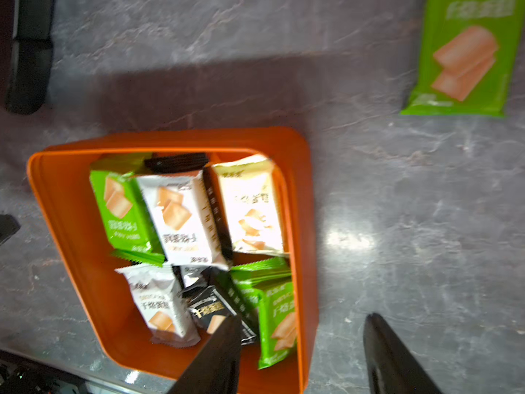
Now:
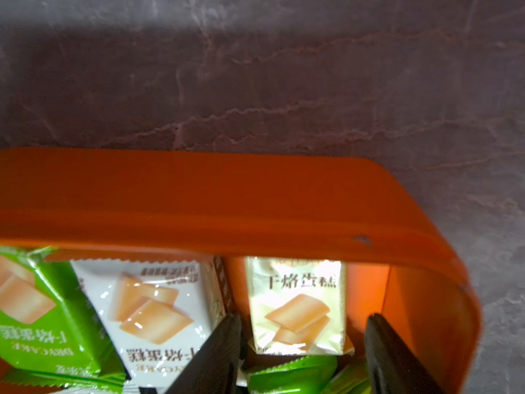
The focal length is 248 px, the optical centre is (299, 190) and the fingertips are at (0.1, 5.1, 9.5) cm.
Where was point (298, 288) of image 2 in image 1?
[251, 204]
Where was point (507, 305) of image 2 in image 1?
[403, 229]
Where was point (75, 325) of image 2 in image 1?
[140, 218]
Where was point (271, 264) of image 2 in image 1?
[232, 184]
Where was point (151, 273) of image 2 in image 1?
[171, 185]
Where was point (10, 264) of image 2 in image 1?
[114, 183]
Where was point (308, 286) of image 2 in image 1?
[256, 202]
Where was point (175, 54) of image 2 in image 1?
[185, 79]
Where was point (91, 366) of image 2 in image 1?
[147, 245]
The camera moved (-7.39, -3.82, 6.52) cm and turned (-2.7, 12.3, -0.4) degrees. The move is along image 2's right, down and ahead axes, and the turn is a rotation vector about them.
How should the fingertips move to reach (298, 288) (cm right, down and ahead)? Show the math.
Match in image 1: (251, 204)
Lens distortion: small
With the camera's turn undone = (251, 204) rotated by (2.7, -12.3, 0.4) degrees = (192, 192)
Parallax in x = 192 - 298 = -106 px
Pixels from centre = 192 - 299 = -107 px
Depth = (focal length · move right - pixels from centre · move ahead) / parallax = (248 · (-7.39) - (-107) · 6.52) / (-106) = (-1832.72 - (-697.64)) / (-106) = -1135.08 / (-106) = 10.7 cm
Right of the camera ≈ 0.0 cm
Down from the camera ≈ 4.0 cm
From the fingertips = (right, down, depth) - fingertips = (0.0, 4.0, 10.7) - (0.1, 5.1, 9.5) = (-0.1, -1.1, 1.2) cm
Between the fingers? no
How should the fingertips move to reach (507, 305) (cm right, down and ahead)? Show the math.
Match in image 1: (403, 229)
Lens distortion: small
With the camera's turn undone = (403, 229) rotated by (2.7, -12.3, 0.4) degrees = (344, 216)
Parallax in x = 344 - 507 = -163 px
Pixels from centre = 344 - 299 = 45 px
Depth = (focal length · move right - pixels from centre · move ahead) / parallax = (248 · (-7.39) - 45 · 6.52) / (-163) = (-1832.72 - 293.4) / (-163) = -2126.12 / (-163) = 13.0 cm
Right of the camera ≈ 11.0 cm
Down from the camera ≈ 5.7 cm
From the fingertips = (right, down, depth) - fingertips = (11.0, 5.7, 13.0) - (0.1, 5.1, 9.5) = (10.9, 0.6, 3.5) cm
Between the fingers? no
